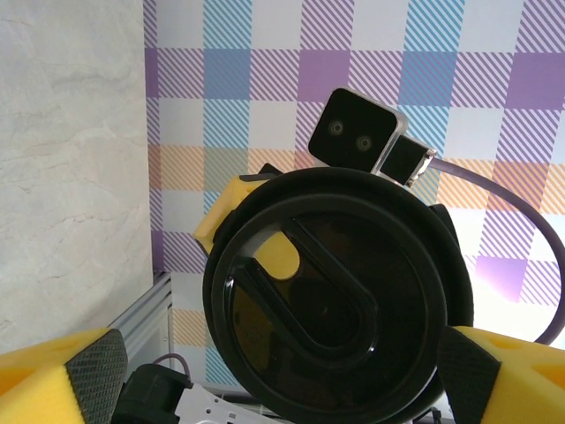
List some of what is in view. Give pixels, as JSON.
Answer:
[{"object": "lid", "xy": [340, 292]}]

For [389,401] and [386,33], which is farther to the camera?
[386,33]

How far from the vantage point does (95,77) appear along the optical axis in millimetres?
451

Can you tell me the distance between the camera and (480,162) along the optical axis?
60.6cm

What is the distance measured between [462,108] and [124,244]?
0.608 metres

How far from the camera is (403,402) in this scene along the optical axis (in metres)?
0.103

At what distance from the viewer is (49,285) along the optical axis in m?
0.398

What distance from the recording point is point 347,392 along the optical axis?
0.363 feet

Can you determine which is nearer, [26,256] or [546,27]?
[26,256]

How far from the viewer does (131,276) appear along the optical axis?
58.0cm

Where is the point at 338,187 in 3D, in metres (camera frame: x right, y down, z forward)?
(0.020, -0.008, 0.113)

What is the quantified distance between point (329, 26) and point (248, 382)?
618 mm

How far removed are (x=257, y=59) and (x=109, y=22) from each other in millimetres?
248

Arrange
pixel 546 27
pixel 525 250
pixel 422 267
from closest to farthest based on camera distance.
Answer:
pixel 422 267 < pixel 546 27 < pixel 525 250

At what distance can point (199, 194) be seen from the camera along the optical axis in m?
0.690

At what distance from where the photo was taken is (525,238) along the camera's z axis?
0.623 meters

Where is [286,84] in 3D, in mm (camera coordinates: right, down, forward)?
(16, -233, 626)

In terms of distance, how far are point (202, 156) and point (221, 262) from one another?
58.4 cm
